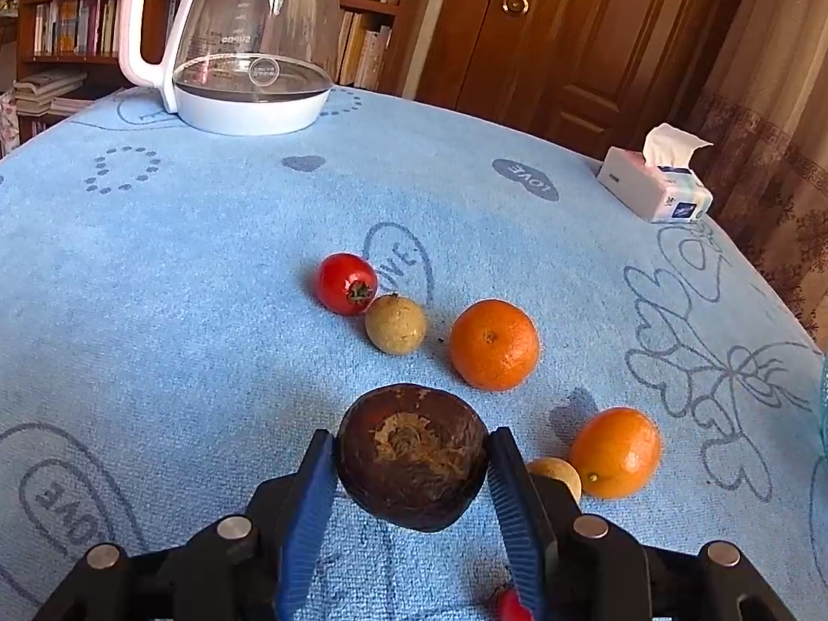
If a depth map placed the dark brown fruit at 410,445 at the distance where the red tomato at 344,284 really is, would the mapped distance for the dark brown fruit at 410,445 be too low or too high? Too high
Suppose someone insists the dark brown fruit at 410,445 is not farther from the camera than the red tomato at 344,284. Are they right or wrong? Right
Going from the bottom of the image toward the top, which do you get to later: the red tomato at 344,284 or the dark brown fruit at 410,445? The red tomato
